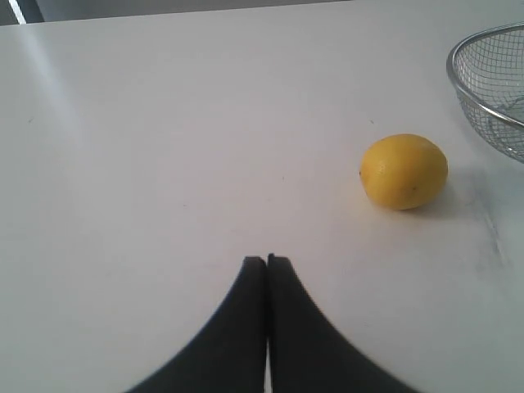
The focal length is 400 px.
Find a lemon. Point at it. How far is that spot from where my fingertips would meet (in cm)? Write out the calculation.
Where the fingertips would meet: at (266, 285), depth ≈ 12.0 cm
Lemon: at (404, 170), depth ≈ 27.4 cm
Ahead = object depth - fingertip depth = 27.4 - 12.0 = 15.4 cm
Right of the fingertips ≈ 9.6 cm
Down from the fingertips ≈ -3.7 cm
Total distance = sqrt(ahead^2 + right^2 + down^2) = sqrt(15.4^2 + 9.6^2 + (-3.7)^2) = 18.5 cm
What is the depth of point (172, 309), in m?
0.253
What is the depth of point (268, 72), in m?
0.496
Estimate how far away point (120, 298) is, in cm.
26.0
